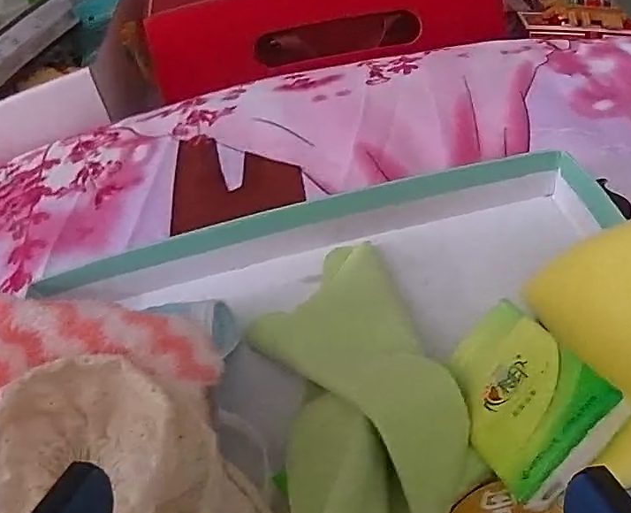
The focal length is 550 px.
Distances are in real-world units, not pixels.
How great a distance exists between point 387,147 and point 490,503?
21.8 cm

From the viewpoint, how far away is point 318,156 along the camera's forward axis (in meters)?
0.329

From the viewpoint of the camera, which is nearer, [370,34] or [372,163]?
[372,163]

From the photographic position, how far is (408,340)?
20.9 cm

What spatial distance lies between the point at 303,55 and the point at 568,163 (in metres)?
0.284

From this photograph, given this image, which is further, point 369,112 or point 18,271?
point 369,112

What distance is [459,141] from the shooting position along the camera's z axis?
32.0 cm

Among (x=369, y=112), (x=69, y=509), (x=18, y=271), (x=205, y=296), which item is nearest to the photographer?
(x=69, y=509)

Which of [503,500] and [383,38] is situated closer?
[503,500]

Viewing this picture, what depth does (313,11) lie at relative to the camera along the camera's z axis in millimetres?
453

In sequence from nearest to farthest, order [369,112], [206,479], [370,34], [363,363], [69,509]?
1. [69,509]
2. [206,479]
3. [363,363]
4. [369,112]
5. [370,34]

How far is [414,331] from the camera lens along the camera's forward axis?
0.709 feet

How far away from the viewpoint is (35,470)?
0.142 m

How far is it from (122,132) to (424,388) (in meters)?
0.316

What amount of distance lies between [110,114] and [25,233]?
145mm

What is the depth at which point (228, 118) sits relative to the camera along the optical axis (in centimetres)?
37.3

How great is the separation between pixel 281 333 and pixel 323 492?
7.8cm

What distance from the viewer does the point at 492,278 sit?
9.87 inches

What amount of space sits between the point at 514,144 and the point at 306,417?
215 millimetres

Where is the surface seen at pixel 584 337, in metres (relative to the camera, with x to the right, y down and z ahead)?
(0.098, 0.028, 0.179)

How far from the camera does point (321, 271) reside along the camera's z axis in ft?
0.882

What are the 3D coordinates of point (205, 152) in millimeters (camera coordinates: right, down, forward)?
(-73, -69, 351)

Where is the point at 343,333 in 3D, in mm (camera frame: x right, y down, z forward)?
(11, 31, 219)
